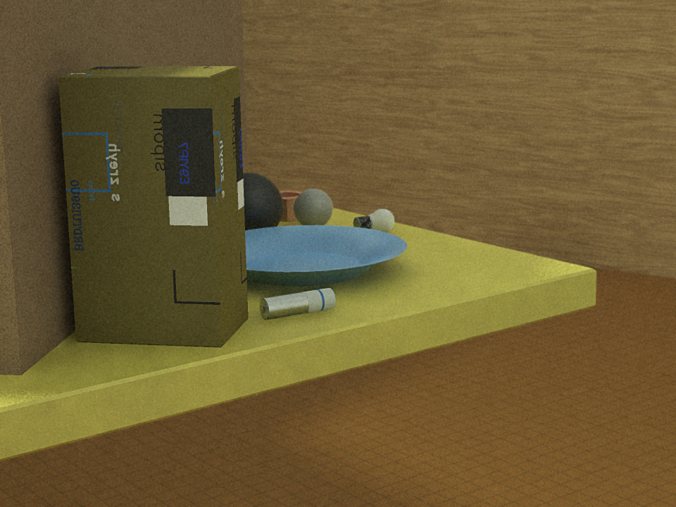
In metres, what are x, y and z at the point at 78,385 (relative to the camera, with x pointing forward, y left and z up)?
(0.754, 0.146, -0.074)

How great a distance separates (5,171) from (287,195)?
0.486 metres

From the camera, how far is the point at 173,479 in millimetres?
2902

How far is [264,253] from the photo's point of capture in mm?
1041

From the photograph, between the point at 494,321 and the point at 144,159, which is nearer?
the point at 144,159

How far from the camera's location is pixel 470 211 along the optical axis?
4938mm

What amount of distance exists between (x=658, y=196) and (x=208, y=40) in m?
3.510

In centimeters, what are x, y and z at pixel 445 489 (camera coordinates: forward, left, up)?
(281.9, -22.6, -49.5)

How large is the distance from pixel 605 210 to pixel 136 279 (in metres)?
3.936

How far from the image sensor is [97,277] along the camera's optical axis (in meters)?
0.823

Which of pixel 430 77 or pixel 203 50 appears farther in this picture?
pixel 430 77

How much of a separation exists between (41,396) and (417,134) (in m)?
4.330

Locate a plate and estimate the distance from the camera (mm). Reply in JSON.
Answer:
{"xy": [315, 253], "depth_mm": 1043}

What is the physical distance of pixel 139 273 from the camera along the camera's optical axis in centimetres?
81.8

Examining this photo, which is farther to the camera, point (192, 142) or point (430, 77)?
point (430, 77)

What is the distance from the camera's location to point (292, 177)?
5412 mm

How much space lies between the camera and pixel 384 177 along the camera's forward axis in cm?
514.0

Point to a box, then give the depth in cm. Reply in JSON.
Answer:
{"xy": [155, 203], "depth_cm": 80.5}

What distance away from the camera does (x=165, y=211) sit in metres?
0.805
